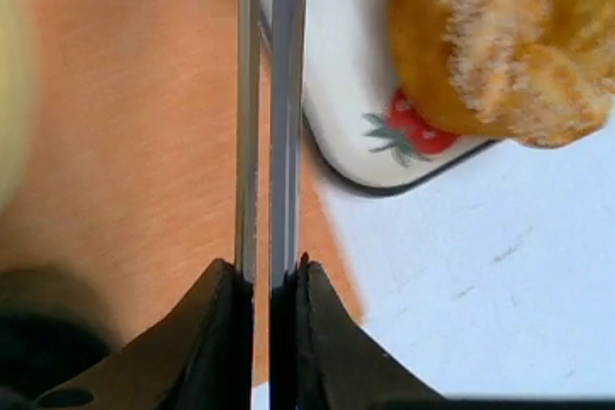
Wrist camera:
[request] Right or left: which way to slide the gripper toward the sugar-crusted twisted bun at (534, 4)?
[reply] right
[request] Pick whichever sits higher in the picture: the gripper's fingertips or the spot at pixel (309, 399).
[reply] the gripper's fingertips
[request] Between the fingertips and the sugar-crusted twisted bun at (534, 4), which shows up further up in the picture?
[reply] the sugar-crusted twisted bun at (534, 4)
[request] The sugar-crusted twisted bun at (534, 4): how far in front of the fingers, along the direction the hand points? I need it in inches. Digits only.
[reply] 7.1
